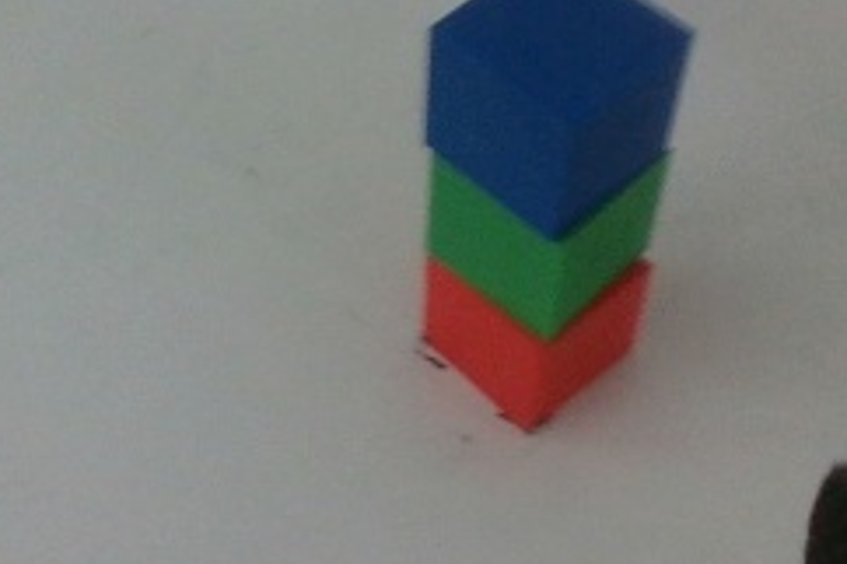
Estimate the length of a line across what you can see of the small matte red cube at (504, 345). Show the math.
True size ≈ 6.4 cm
Opposite edges: (432, 345), (631, 345)
Size in pixels = 631 − 432 = 199 px
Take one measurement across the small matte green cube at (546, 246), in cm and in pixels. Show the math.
True size ≈ 6.4 cm
Opposite edges: (428, 246), (645, 246)
Size in pixels = 645 − 428 = 217 px
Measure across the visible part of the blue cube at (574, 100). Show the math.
True size ≈ 7.0 cm
Opposite edges: (455, 11), (654, 160)
Size in pixels = √((654 − 455)² + (160 − 11)²) = 249 px
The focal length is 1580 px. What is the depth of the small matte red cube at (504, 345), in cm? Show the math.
Depth = focal length × true size / size in pixels = 1580 × 6.4 / 199 = 50.8 cm
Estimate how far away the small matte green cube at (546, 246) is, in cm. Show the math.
Depth = focal length × true size / size in pixels = 1580 × 6.4 / 217 = 46.6 cm
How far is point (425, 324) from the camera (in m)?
0.53
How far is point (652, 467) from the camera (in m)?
0.51
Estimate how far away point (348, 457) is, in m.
0.51
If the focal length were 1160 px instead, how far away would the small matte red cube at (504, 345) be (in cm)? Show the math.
Depth = focal length × true size / size in pixels = 1160 × 6.4 / 199 = 37.3 cm
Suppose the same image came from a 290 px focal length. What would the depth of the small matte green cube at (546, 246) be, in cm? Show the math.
Depth = focal length × true size / size in pixels = 290 × 6.4 / 217 = 8.6 cm
